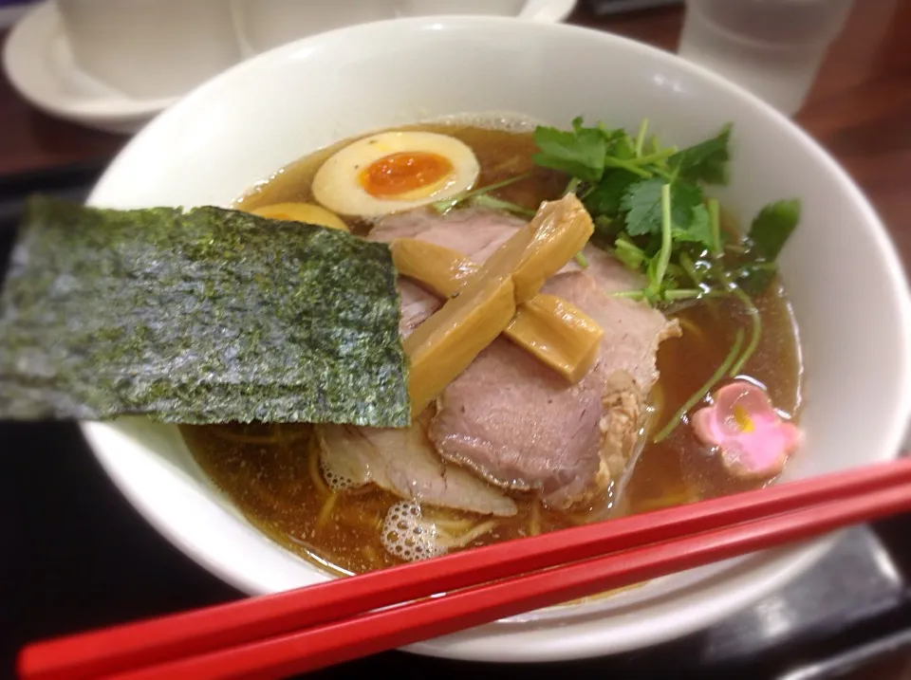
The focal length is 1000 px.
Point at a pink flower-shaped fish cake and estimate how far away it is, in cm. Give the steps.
Position in the image: (746, 431)
Endpoints: (715, 402), (784, 465)
Apparent size = √((784 - 715)² + (465 - 402)²) = 93 px
Physical size ≈ 2.5 cm
Distance = focal length · physical size / apparent size = 1000 · 2.5 / 93 = 26.9 cm
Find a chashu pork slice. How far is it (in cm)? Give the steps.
Position in the image: (523, 389)
Endpoints: (452, 212), (603, 486)
Apparent size = √((603 - 452)² + (486 - 212)²) = 313 px
Physical size ≈ 8.4 cm
Distance = focal length · physical size / apparent size = 1000 · 8.4 / 313 = 26.8 cm
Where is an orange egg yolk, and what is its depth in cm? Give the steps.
Position in the image: (403, 173)
Endpoints: (361, 182), (451, 163)
Apparent size = √((451 - 361)² + (182 - 163)²) = 92 px
Physical size ≈ 3.1 cm
Distance = focal length · physical size / apparent size = 1000 · 3.1 / 92 = 33.7 cm
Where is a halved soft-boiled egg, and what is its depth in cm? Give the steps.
Position in the image: (394, 173)
Endpoints: (312, 188), (475, 159)
Apparent size = √((475 - 312)² + (188 - 159)²) = 166 px
Physical size ≈ 5.5 cm
Distance = focal length · physical size / apparent size = 1000 · 5.5 / 166 = 33.1 cm
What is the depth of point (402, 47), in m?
0.329
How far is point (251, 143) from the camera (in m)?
0.318
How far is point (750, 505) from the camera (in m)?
0.218
